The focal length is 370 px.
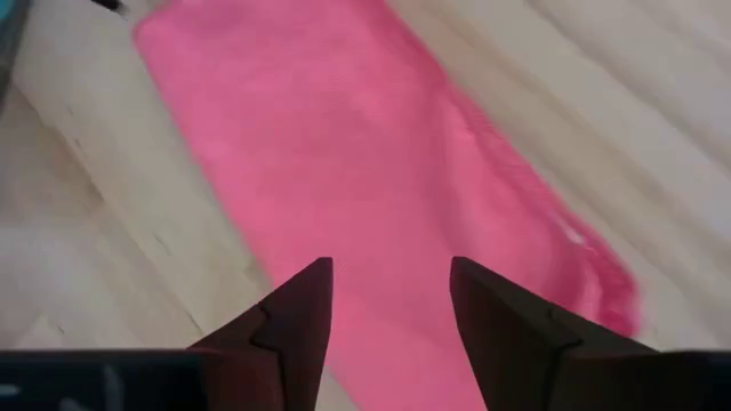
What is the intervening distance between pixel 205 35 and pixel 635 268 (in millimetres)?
267

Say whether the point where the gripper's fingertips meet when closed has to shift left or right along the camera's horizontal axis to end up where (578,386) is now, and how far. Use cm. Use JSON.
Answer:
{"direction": "right", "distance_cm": 2.2}

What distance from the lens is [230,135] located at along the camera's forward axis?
0.731 feet

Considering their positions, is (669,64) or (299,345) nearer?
(299,345)

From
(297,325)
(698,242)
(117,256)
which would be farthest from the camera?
(117,256)

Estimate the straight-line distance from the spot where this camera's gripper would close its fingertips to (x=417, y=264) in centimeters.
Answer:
8.5

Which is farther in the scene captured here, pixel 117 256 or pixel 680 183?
pixel 117 256

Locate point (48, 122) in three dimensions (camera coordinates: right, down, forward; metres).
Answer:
(-0.223, -0.061, 0.262)

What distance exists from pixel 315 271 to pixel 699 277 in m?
0.173

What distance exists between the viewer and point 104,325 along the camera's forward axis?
9.52 inches

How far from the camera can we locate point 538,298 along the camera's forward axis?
0.079 m

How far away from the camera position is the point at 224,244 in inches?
8.71

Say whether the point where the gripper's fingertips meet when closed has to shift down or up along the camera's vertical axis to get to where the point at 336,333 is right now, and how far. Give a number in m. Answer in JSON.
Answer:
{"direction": "down", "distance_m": 0.050}

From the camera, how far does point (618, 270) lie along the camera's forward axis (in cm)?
16.8

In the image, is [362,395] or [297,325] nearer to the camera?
[297,325]

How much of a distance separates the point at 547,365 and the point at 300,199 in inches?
6.47

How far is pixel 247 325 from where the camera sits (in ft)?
0.214

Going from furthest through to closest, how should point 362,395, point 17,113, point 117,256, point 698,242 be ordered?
point 17,113 → point 117,256 → point 362,395 → point 698,242

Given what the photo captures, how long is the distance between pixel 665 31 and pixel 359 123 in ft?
0.486

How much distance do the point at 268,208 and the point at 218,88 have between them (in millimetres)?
81

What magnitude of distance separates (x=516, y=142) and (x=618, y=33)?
0.220 ft

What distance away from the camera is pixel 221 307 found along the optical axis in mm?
220

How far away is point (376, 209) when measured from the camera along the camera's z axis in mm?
198

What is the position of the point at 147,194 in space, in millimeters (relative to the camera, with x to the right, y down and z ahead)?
(-137, -9, 237)

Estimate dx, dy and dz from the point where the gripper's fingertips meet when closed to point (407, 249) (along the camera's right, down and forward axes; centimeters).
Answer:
(1.3, 0.3, 8.4)

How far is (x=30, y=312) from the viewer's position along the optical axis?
0.850ft

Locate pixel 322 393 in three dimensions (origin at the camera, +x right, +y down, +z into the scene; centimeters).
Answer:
(-2.2, 10.1, 20.1)
